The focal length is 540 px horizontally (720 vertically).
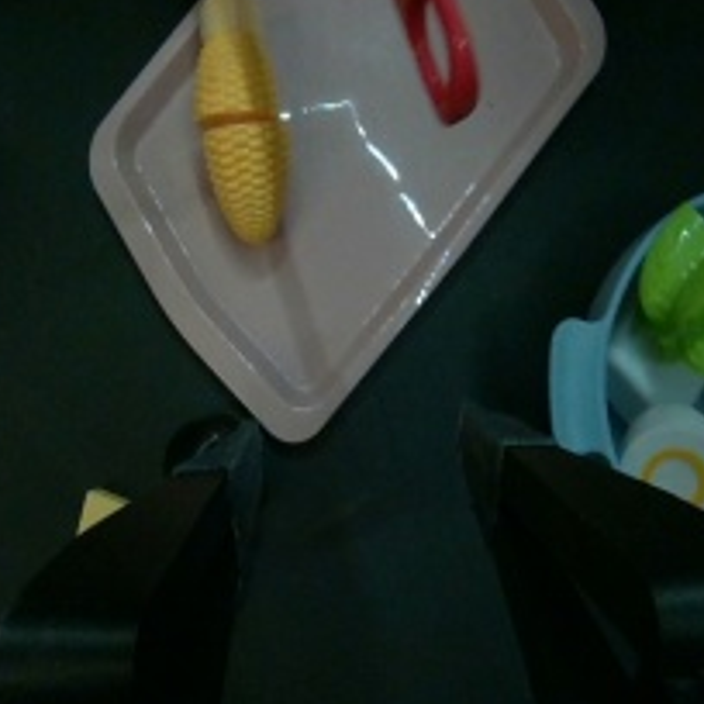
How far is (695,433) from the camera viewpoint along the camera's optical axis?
20.9 cm

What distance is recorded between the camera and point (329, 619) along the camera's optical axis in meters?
0.259

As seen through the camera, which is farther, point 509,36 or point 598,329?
point 509,36

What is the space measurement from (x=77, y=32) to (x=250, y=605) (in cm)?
24.2

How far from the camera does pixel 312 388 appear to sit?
269 millimetres

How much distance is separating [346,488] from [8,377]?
17.6 cm

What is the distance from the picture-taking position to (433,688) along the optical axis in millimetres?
257

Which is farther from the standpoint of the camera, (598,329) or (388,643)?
(388,643)

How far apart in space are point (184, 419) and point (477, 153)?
0.180 m

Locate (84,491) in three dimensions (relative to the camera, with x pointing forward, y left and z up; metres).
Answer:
(0.262, 0.133, -0.052)

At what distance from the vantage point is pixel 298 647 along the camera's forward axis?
0.844 ft

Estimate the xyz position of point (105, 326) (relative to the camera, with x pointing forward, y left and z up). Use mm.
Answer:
(270, 125, 10)

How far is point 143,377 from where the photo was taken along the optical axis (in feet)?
0.879

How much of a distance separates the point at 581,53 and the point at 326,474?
206 millimetres

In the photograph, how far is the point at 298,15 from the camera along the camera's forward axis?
28.9cm

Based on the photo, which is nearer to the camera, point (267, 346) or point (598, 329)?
point (598, 329)

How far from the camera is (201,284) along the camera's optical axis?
273mm

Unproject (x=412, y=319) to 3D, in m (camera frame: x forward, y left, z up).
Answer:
(0.275, -0.030, 0.012)

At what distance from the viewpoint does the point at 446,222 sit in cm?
27.9

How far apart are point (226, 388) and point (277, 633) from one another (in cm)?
9.3

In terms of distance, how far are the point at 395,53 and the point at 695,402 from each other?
0.634 ft
